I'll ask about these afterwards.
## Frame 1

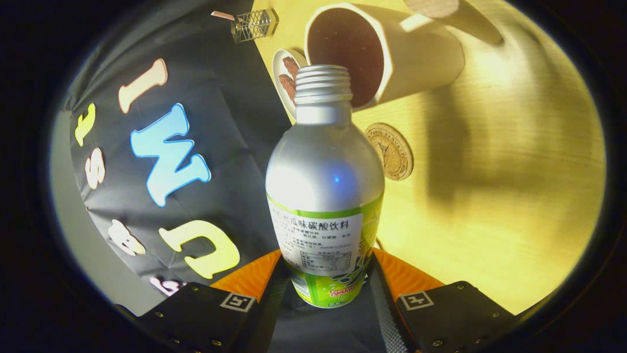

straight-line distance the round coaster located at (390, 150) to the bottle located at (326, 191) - 21.9cm
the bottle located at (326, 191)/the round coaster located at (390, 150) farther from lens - The round coaster
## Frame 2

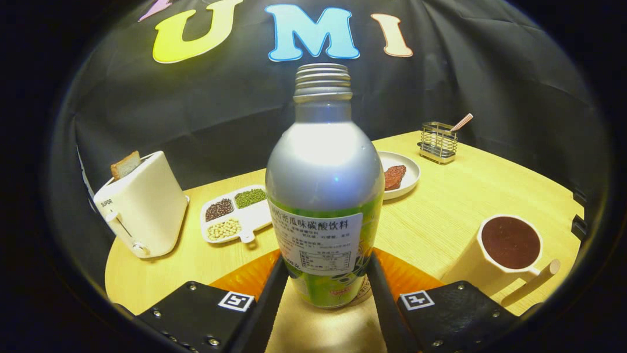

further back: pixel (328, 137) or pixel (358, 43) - Pixel (358, 43)
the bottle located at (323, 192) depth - 7.8cm
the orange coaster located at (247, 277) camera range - 9.8cm
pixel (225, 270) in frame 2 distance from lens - 20.8cm
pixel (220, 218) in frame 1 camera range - 64.0cm
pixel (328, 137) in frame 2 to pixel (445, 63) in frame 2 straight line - 105.2cm
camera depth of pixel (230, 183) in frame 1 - 63.5cm
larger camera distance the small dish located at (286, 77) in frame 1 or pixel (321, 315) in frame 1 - Pixel (321, 315) in frame 1
